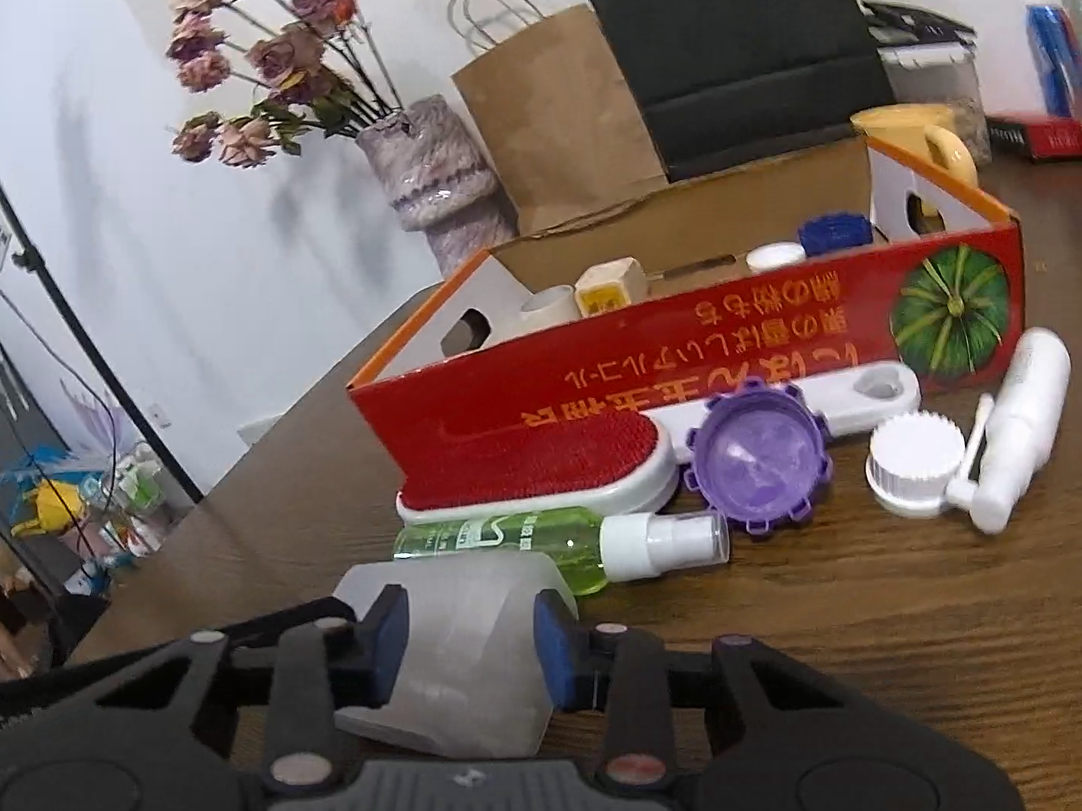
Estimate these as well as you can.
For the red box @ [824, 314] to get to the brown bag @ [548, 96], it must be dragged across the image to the left.
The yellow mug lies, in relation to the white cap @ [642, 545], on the right side of it in the image.
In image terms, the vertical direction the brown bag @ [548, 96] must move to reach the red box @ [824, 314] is down.
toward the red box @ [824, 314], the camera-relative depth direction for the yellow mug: closer
